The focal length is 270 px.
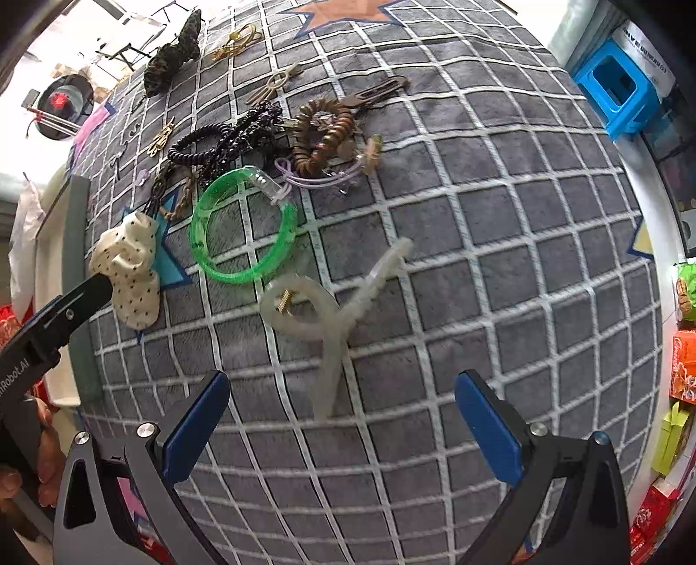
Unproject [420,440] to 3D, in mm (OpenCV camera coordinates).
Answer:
(49, 88, 142)

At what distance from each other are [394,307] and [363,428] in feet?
0.250

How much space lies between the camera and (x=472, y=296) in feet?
0.459

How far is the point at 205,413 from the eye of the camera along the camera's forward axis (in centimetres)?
8.7

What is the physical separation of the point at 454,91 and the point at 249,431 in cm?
28.8

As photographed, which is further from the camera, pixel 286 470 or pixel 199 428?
pixel 286 470

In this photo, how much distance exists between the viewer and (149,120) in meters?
0.198

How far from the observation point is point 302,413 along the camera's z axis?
0.156 m

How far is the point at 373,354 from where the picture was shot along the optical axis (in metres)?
0.149

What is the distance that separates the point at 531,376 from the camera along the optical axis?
0.131 metres

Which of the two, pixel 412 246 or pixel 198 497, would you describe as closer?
pixel 412 246

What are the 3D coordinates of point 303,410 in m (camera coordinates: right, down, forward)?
(-0.023, 0.071, 0.155)

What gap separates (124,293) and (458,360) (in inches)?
9.44

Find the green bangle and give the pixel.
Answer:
[244,226]

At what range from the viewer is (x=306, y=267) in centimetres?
15.7

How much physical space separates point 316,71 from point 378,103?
6.8cm

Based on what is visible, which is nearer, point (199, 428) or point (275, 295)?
point (199, 428)

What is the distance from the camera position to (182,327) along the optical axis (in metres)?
0.174
